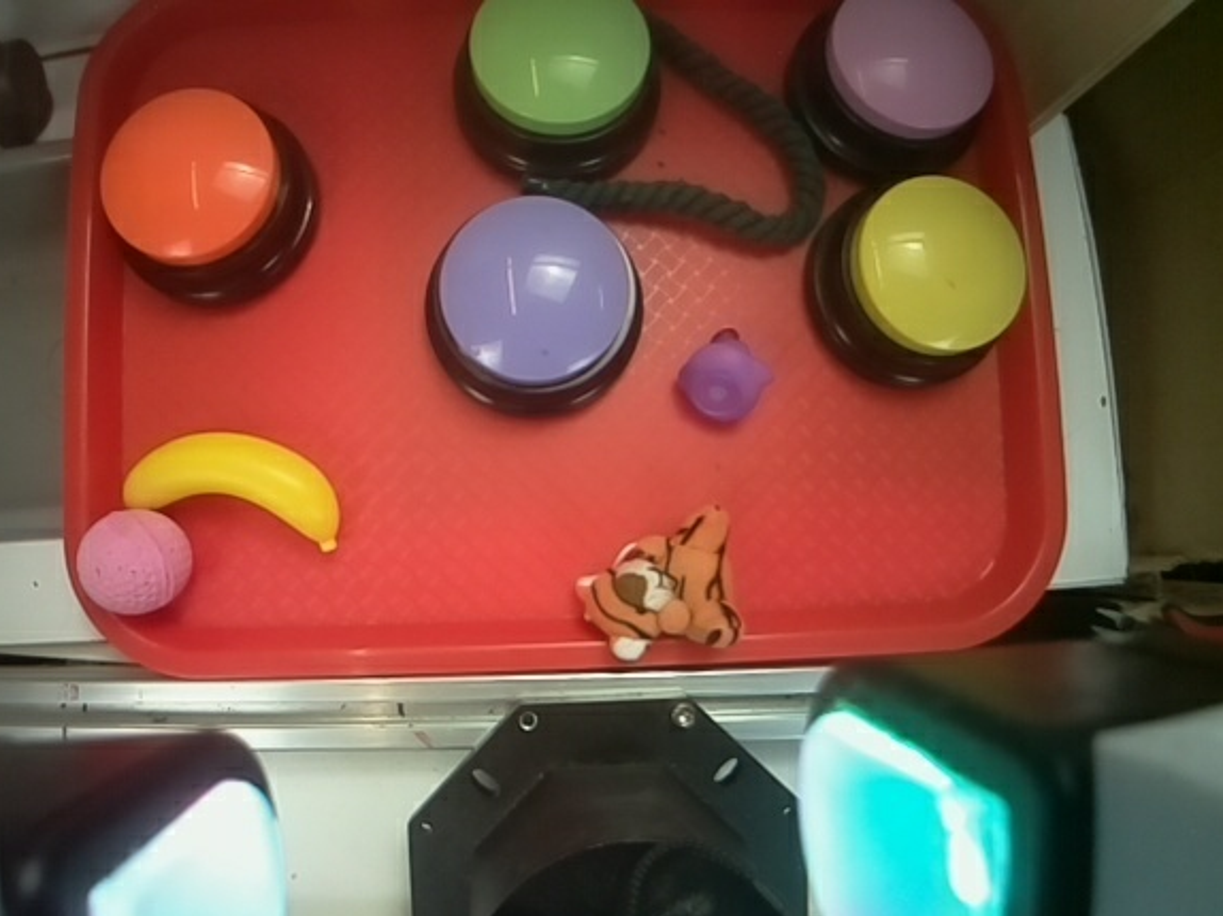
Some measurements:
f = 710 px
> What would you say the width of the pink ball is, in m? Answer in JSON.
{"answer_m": 0.040}
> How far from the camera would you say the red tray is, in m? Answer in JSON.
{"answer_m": 0.281}
